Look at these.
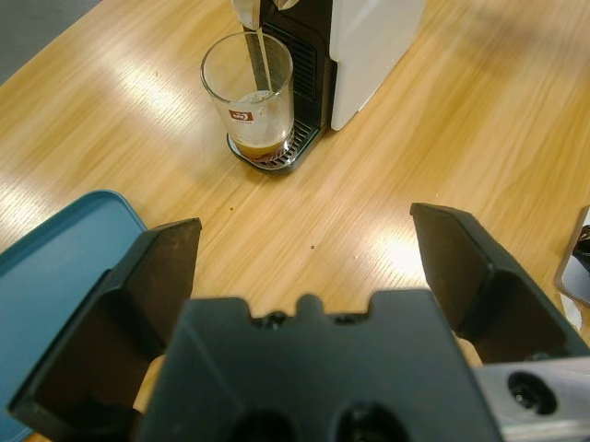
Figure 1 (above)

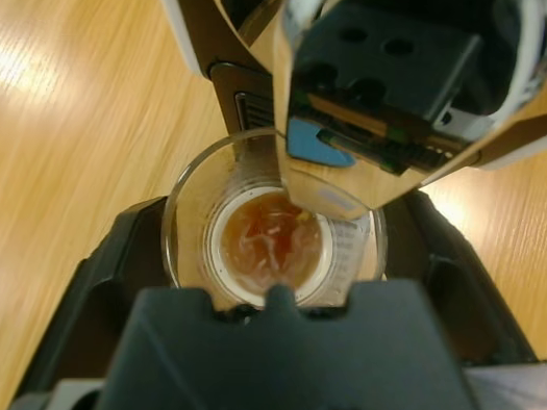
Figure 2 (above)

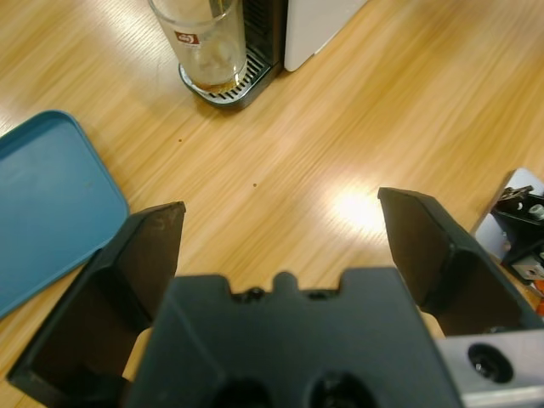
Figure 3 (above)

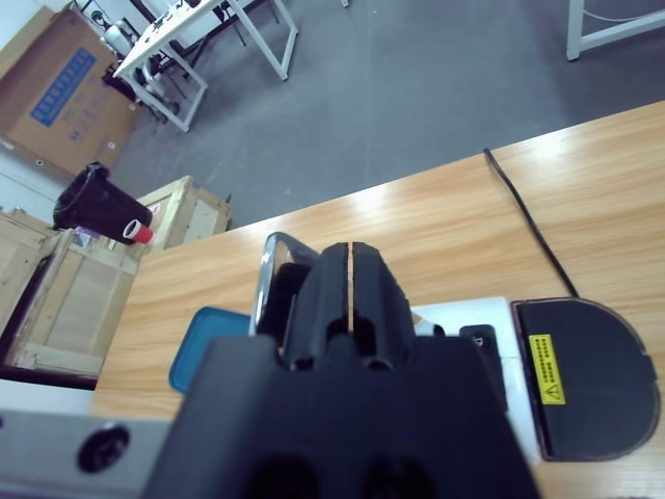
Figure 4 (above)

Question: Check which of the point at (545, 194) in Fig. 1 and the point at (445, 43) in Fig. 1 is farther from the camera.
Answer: The point at (445, 43) in Fig. 1.

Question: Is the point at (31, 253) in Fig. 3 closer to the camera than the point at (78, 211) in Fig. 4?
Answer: Yes.

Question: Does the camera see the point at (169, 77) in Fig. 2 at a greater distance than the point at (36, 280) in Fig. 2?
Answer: Yes.

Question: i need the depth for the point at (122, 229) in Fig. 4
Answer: 50.8 inches.

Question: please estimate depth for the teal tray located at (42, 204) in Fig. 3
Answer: 10.4 inches.

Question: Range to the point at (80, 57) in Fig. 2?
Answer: 8.8 inches.

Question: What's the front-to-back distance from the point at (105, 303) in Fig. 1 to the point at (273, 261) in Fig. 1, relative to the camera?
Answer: 8.3 inches.

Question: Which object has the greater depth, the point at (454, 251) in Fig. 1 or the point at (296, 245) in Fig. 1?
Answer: The point at (296, 245) in Fig. 1.

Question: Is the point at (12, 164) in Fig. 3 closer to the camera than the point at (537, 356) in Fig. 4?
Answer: No.

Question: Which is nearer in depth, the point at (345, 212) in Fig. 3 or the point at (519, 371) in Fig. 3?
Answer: The point at (519, 371) in Fig. 3.

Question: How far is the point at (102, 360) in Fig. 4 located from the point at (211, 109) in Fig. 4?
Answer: 121.2 inches.

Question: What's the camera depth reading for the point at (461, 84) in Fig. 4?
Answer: 66.4 inches.

